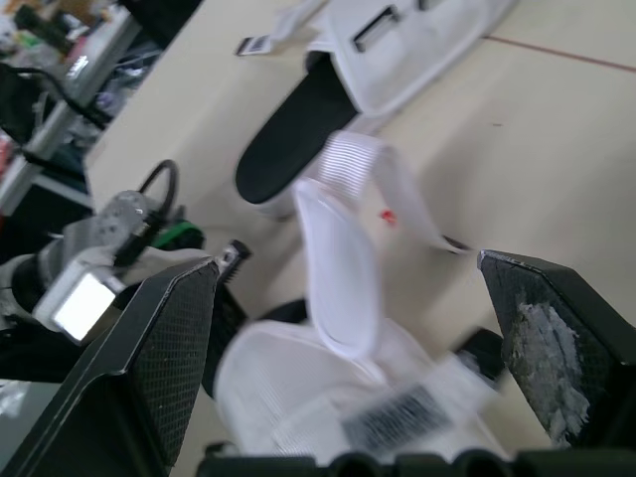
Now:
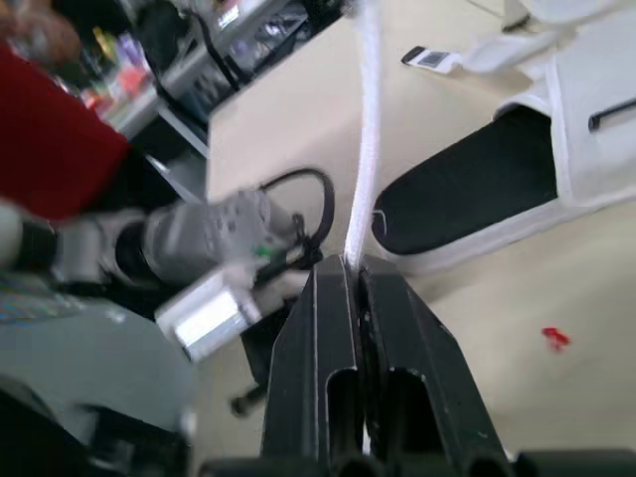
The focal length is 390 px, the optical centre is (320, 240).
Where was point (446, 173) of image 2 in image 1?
[282, 127]
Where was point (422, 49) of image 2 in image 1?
[250, 39]
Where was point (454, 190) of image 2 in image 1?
[290, 137]
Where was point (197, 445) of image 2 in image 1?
hidden
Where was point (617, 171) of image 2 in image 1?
[386, 76]
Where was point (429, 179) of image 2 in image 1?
[271, 136]
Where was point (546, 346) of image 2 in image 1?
[383, 226]
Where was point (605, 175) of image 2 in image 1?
[381, 82]
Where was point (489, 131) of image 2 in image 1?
[306, 83]
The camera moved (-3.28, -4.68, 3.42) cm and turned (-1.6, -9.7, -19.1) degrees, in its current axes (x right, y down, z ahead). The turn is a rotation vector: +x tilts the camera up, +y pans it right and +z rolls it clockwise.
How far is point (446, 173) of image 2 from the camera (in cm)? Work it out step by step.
In image 1: (282, 127)
Lens distortion: small
With the camera's turn undone = (282, 127) rotated by (1.6, 9.7, 19.1) degrees = (388, 119)
Parallax in x = 388 - 446 = -58 px
Pixels from centre = 388 - 320 = 68 px
Depth = (focal length · move right - pixels from centre · move ahead) / parallax = (390 · (-3.28) - 68 · 3.42) / (-58) = (-1279.2 - 232.56) / (-58) = -1511.76 / (-58) = 26.1 cm
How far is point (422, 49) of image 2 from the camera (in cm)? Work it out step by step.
In image 1: (250, 39)
Lens distortion: small
With the camera's turn undone = (250, 39) rotated by (1.6, 9.7, 19.1) degrees = (387, 24)
Parallax in x = 387 - 422 = -35 px
Pixels from centre = 387 - 320 = 67 px
Depth = (focal length · move right - pixels from centre · move ahead) / parallax = (390 · (-3.28) - 67 · 3.42) / (-35) = (-1279.2 - 229.14) / (-35) = -1508.34 / (-35) = 43.1 cm
